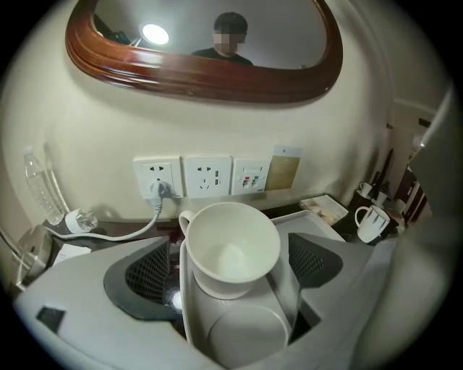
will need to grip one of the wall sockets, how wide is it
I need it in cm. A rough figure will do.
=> roughly 9 cm
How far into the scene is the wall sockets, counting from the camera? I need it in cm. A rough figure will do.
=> roughly 21 cm
